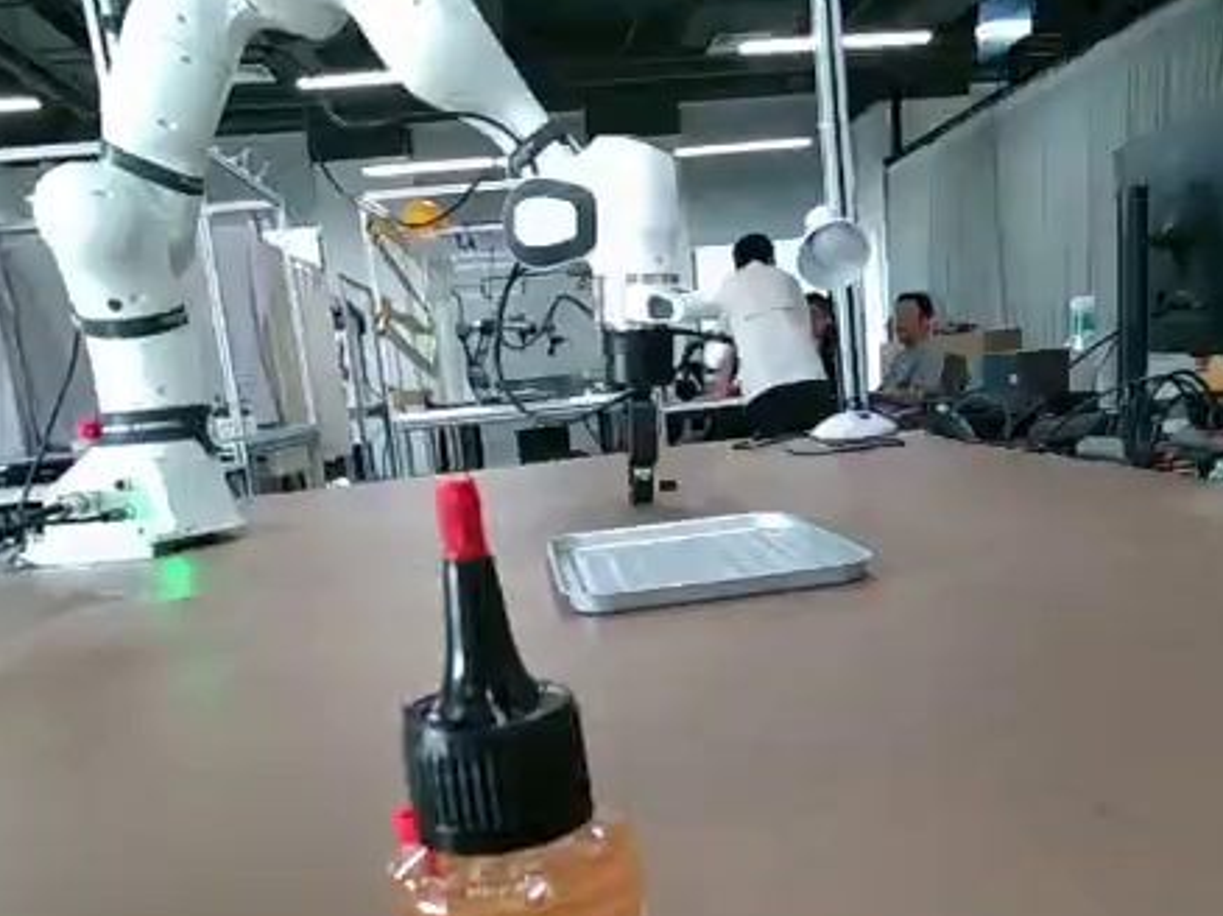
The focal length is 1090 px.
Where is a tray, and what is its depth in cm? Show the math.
Location: (730, 573)
Opposite edges: (553, 578), (853, 542)
Size in pixels = √((853 − 553)² + (578 − 542)²) = 302 px
Actual size ≈ 20.4 cm
Depth = focal length × actual size ÷ size in pixels = 1090 × 20.4 ÷ 302 = 73.6 cm
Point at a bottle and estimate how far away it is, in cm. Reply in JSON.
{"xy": [520, 900], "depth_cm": 12.8}
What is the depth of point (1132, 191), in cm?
147.2
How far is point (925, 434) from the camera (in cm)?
168.7
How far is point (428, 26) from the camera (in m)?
1.024
